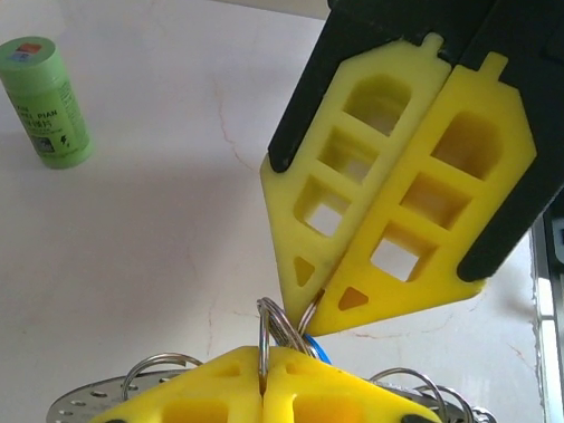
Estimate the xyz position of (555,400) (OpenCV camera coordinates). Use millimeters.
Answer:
(177, 122, 293)

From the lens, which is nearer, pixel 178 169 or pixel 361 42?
pixel 361 42

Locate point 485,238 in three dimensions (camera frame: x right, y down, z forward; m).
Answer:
(0.036, 0.005, 0.080)

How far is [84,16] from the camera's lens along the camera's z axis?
1.907 feet

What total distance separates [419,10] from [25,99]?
349 millimetres

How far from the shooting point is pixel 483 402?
28.8 cm

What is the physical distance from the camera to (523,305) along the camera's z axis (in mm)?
336

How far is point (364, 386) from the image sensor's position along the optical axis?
0.242 feet

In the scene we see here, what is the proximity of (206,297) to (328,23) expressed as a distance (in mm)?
267

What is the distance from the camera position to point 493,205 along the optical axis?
7.9cm

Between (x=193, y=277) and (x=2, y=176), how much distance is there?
8.42 inches

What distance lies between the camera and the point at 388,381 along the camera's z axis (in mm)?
294

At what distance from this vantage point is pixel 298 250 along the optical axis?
9.3cm

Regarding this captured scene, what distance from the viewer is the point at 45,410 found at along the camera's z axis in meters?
0.27

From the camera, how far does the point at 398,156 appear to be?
3.27 inches

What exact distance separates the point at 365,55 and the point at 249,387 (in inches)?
2.50

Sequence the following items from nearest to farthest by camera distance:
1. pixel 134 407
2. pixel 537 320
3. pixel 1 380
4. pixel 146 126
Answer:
pixel 134 407 → pixel 1 380 → pixel 537 320 → pixel 146 126

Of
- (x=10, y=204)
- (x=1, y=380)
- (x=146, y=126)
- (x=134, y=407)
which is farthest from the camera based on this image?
(x=146, y=126)

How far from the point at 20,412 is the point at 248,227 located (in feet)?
0.67

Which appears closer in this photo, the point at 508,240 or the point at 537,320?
the point at 508,240

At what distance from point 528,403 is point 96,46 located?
1.865 ft

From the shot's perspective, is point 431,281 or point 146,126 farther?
point 146,126

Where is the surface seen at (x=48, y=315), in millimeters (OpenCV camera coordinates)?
(-168, 75, 307)
